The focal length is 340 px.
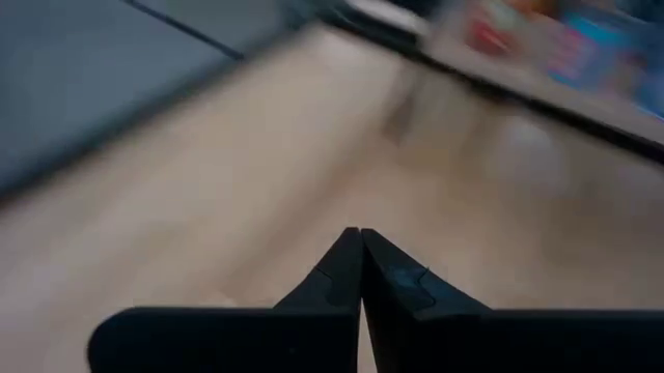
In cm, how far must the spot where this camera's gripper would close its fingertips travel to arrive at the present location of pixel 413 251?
28.7

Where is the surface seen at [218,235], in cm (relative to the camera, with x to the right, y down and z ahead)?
(-12.7, 5.0, 36.7)

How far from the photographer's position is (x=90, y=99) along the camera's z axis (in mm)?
1742

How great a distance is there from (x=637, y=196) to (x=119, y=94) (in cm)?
212.4

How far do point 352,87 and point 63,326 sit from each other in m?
0.483

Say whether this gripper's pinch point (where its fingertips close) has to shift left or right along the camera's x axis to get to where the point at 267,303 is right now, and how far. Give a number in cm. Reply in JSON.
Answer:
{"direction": "left", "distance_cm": 7.6}

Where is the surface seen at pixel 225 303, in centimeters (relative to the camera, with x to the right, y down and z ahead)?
(-10.5, 10.9, 32.2)

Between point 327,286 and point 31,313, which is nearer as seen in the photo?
point 327,286

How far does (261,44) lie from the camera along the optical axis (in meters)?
0.610

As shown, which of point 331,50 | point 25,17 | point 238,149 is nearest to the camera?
point 238,149

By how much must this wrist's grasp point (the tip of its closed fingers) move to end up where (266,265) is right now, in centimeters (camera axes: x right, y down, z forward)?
(-8.1, 6.1, 24.1)

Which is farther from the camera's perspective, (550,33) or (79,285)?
(550,33)

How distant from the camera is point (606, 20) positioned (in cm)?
33.0

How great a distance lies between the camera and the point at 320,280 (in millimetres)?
70

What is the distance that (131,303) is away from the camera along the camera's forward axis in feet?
1.024

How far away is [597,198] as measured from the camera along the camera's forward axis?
46.4 centimetres

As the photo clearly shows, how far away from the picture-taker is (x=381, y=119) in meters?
0.523

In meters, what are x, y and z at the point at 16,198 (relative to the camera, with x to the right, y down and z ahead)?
(-0.352, 0.010, 0.368)

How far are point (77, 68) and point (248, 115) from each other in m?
2.013

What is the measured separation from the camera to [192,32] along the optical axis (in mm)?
2268

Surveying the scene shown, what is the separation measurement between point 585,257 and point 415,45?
0.469 m

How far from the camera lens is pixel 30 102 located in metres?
1.683

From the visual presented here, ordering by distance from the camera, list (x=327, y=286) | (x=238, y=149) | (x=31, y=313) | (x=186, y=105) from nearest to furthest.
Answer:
1. (x=327, y=286)
2. (x=31, y=313)
3. (x=238, y=149)
4. (x=186, y=105)

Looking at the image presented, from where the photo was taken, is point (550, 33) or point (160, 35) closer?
point (550, 33)

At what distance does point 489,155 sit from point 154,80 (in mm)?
1961

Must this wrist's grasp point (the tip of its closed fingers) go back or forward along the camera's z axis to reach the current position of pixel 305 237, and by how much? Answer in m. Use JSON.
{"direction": "forward", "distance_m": 0.268}

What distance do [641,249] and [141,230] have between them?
1.958ft
